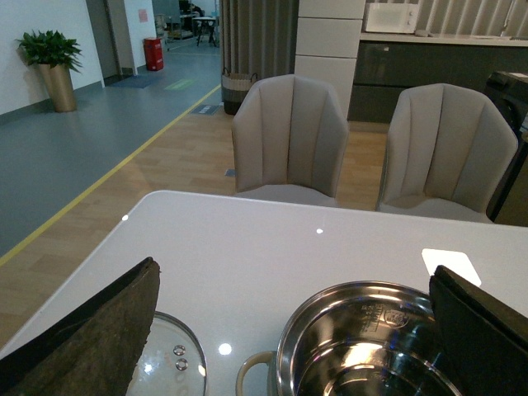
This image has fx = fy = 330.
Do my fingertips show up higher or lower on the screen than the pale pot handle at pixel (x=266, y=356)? In the image, the fingertips appear higher than the pale pot handle at pixel (x=266, y=356).
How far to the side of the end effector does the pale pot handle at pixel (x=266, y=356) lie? Roughly 5 mm left for the pale pot handle at pixel (x=266, y=356).
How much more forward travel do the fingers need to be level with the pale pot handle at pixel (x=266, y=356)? Roughly 136 mm.
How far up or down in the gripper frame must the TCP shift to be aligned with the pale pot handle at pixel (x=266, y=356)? The up/down offset of the pale pot handle at pixel (x=266, y=356) from the tool axis, in gripper coordinates, is 237 mm down.
